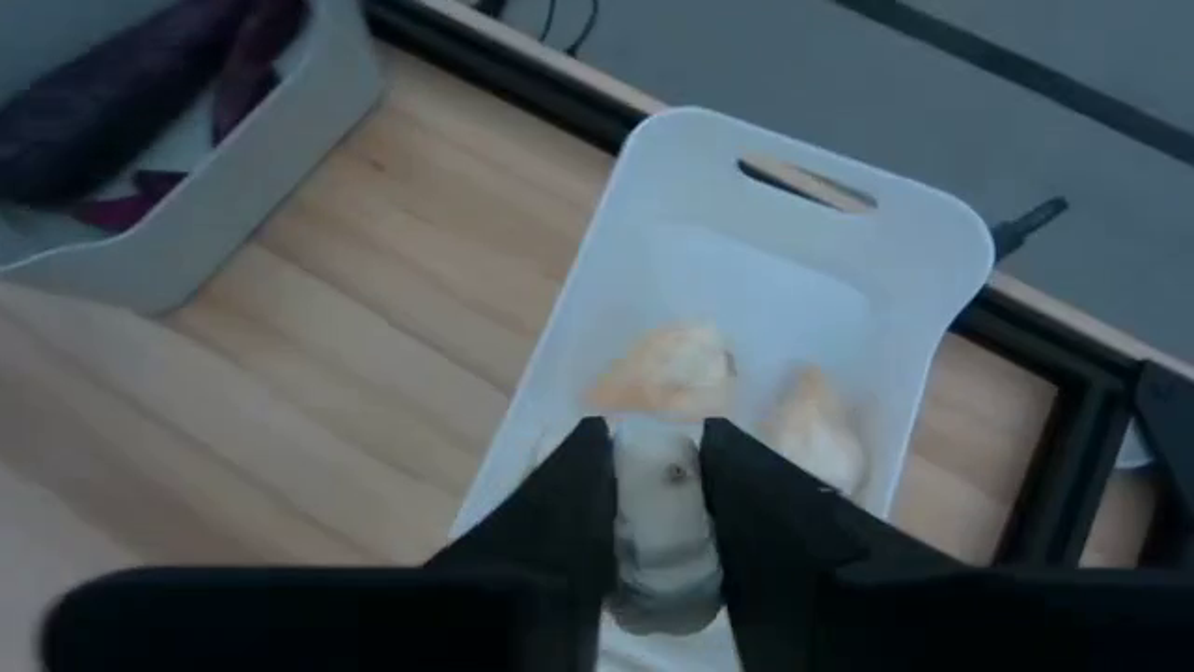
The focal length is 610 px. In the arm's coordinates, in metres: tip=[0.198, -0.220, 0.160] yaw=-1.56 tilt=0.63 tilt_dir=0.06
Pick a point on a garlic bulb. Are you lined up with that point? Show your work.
Garlic bulb: at (657, 542)
Spot straight below the gripper: (662, 444)
Gap right in the image ~ -0.002 m
Gap up in the image ~ -0.016 m
Image right, in the arm's axes = (cos(yaw), sin(yaw)) = (cos(-1.56), sin(-1.56)) = (0.011, -1.000)
Image up, in the arm's axes = (-sin(yaw), cos(yaw)) = (1.000, 0.011)
Move = gap right * image right + gap up * image up = -0.002 * (0.011, -1.000) + (-0.016) * (1.000, 0.011) = (-0.016, 0.002) m
Goal = tip + move = (0.198, -0.220) + (-0.016, 0.002) = (0.182, -0.218) m
Length of the move = sqrt((-0.016)**2 + 0.002**2) = 0.016 m
Lined up (within 0.02 m)? 0.016 < 0.02, so yes
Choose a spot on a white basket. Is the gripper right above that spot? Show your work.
White basket: at (933, 243)
Spot straight below the gripper: (662, 444)
Gap right in the image ~ 0.111 m
Gap up in the image ~ 0.086 m
Image right, in the arm's axes = (cos(yaw), sin(yaw)) = (cos(-1.56), sin(-1.56)) = (0.011, -1.000)
Image up, in the arm's axes = (-sin(yaw), cos(yaw)) = (1.000, 0.011)
Move = gap right * image right + gap up * image up = 0.111 * (0.011, -1.000) + 0.086 * (1.000, 0.011) = (0.087, -0.110) m
Goal = tip + move = (0.198, -0.220) + (0.087, -0.110) = (0.285, -0.330) m
Length of the move = sqrt(0.087**2 + (-0.110)**2) = 0.140 m
Lined up (within 0.02 m)? 0.140 >= 0.02, so no
